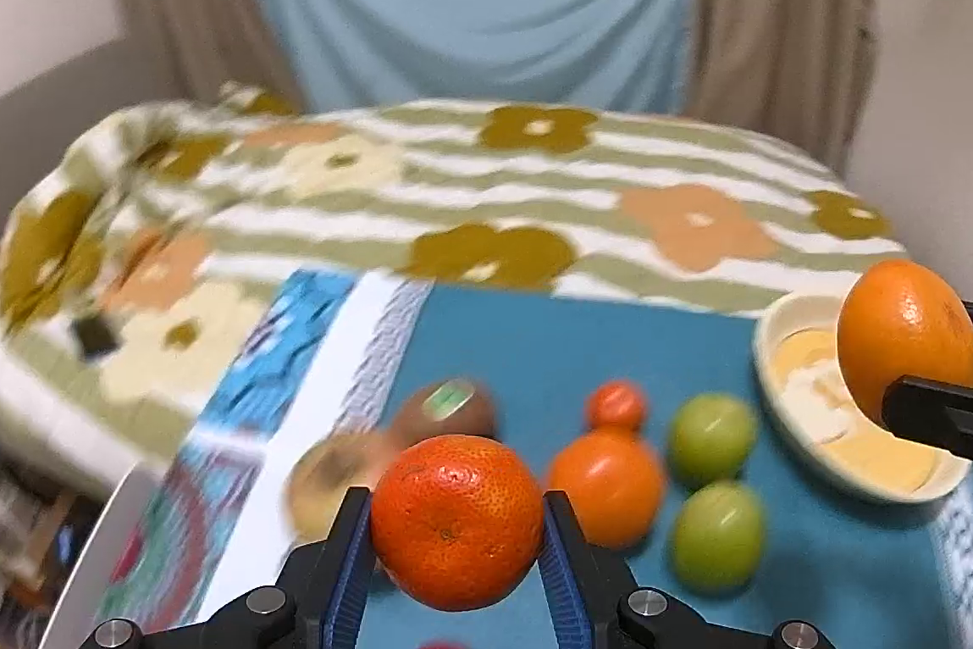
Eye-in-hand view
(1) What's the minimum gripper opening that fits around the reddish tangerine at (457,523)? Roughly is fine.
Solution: 3 centimeters
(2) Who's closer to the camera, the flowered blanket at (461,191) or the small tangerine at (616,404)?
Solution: the small tangerine
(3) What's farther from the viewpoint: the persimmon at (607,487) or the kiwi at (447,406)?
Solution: the kiwi
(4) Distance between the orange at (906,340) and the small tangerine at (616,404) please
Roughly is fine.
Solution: 19 centimeters
